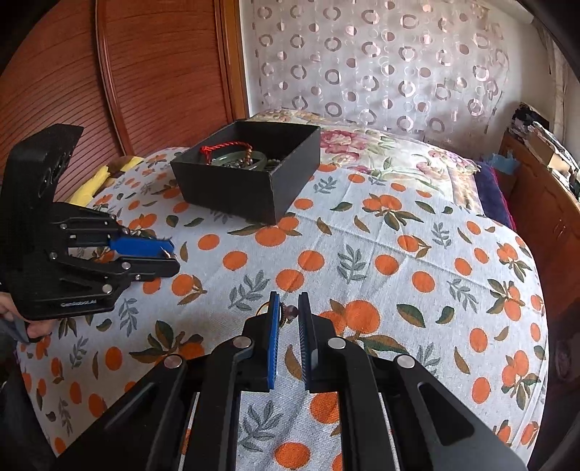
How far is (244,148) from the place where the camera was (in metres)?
0.290

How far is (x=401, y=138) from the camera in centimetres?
102.2

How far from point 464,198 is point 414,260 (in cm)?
80.5

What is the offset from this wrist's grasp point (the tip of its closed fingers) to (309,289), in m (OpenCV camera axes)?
(0.013, -0.004, 0.031)

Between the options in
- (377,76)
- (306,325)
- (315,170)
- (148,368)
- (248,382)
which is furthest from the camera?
(377,76)

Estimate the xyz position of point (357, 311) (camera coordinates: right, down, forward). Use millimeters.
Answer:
(47, 47, 145)

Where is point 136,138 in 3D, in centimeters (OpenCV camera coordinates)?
(-64.2, -44.6, 69.7)

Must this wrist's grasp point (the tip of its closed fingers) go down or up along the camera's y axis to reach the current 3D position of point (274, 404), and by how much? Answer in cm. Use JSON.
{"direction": "down", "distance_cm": 5.8}

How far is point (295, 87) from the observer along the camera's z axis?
5.614 feet

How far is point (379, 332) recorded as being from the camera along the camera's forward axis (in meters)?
0.133

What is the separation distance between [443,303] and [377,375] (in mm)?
118

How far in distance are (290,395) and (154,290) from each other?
5.36 inches

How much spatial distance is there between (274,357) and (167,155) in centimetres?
42.5

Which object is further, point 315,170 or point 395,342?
point 315,170

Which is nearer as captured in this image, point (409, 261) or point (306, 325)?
point (306, 325)

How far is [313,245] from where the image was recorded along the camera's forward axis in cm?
18.8

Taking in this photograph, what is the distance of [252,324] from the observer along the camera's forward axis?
0.093 meters

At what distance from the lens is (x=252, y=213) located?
0.675 feet

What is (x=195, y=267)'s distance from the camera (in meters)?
0.179

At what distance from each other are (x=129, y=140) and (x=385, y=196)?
95.6 cm

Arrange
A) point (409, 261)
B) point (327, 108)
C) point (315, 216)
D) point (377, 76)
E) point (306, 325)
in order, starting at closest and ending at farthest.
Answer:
1. point (306, 325)
2. point (409, 261)
3. point (315, 216)
4. point (377, 76)
5. point (327, 108)

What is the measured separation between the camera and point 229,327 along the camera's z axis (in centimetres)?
14.2

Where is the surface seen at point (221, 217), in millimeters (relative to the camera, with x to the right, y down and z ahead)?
(-68, -27, 219)

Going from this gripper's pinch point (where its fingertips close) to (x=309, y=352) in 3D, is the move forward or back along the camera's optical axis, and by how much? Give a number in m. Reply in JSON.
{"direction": "back", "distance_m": 0.053}

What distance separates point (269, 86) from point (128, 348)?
2325mm

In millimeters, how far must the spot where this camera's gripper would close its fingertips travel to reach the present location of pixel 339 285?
48

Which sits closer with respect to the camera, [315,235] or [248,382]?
[248,382]
